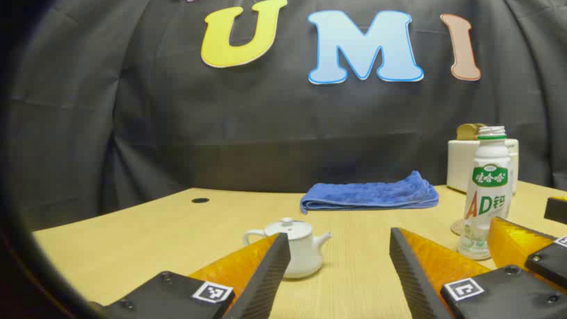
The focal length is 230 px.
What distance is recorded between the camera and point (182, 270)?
10.68 inches

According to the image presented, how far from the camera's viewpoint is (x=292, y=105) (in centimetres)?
67.5

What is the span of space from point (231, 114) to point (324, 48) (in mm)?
398

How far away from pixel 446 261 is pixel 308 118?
625 mm

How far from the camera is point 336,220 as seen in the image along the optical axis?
0.463 m

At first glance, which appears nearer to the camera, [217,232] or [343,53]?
[217,232]

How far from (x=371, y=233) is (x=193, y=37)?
978 millimetres

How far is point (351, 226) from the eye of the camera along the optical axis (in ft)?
1.372

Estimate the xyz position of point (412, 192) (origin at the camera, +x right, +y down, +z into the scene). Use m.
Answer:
(0.319, 0.103, 0.487)

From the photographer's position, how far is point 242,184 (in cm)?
76.6

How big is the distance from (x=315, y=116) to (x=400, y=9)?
0.579 meters

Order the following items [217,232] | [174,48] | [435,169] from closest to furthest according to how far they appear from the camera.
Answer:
[217,232] → [435,169] → [174,48]

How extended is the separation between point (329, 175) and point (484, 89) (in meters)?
0.676

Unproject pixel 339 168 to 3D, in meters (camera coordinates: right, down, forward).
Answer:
(0.172, 0.032, 0.671)

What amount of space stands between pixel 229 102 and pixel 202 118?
0.407 ft

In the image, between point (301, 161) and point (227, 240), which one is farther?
point (301, 161)

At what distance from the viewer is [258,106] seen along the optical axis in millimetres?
700

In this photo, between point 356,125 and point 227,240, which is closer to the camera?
point 227,240

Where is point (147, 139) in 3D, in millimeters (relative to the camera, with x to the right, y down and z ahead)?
(-587, -75, 809)

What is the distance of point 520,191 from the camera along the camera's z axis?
12.88 inches

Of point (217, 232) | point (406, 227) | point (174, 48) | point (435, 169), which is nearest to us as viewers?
point (406, 227)

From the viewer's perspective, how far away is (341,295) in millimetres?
209

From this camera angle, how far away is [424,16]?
529mm
